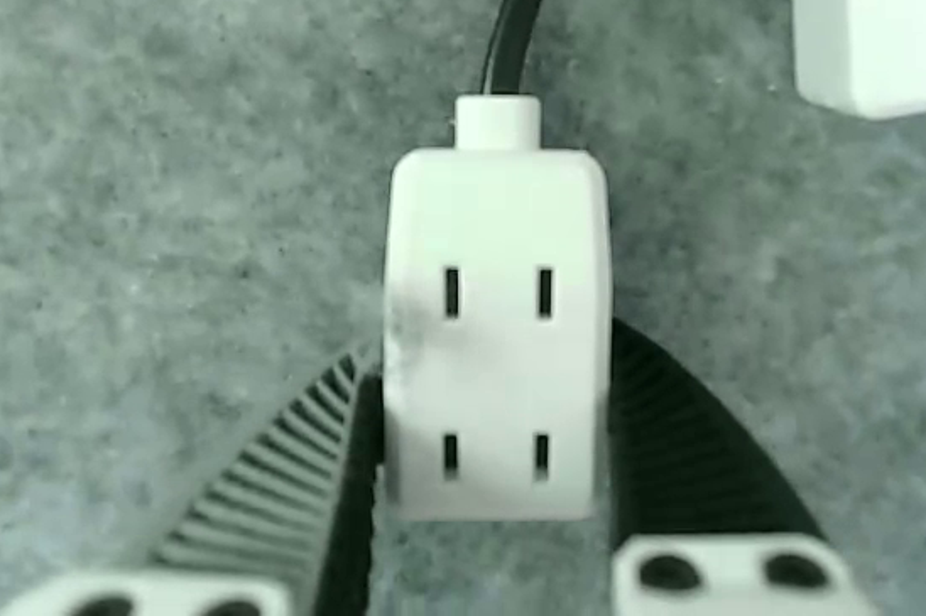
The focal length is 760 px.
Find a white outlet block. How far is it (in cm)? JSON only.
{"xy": [497, 264], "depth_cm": 9.6}
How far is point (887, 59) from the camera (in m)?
0.10
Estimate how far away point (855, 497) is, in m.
0.14
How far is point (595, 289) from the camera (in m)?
0.10
